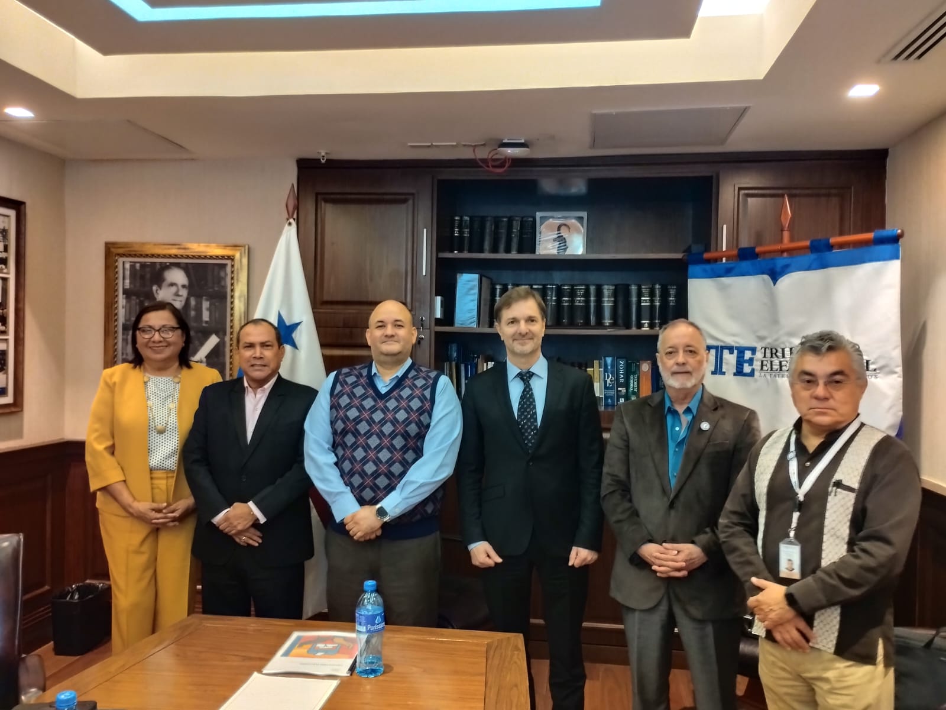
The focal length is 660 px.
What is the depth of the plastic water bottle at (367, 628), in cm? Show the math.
Edges: (369, 579), (369, 677)
Actual size ≈ 22.2 cm
Apparent size = 677 − 579 = 98 px
Distance = focal length × actual size / apparent size = 660 × 22.2 / 98 = 149.5 cm
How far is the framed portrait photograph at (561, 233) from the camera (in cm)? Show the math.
Edges: (536, 233), (586, 233)
Actual size ≈ 26.8 cm
Apparent size = 586 − 536 = 50 px
Distance = focal length × actual size / apparent size = 660 × 26.8 / 50 = 353.8 cm
